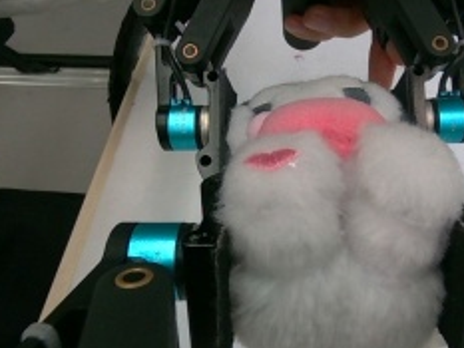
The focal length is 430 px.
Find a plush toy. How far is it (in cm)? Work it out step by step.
Pixel: (337, 255)
Endpoints: (217, 213), (445, 249)
Apparent span = sqrt((445 - 217)^2 + (249 - 213)^2) = 231 px
Actual span ≈ 4.4 cm
Depth = focal length * actual span / apparent span = 430 * 4.4 / 231 = 8.2 cm
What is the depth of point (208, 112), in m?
0.138
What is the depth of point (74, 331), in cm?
7.0
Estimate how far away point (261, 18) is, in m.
0.470
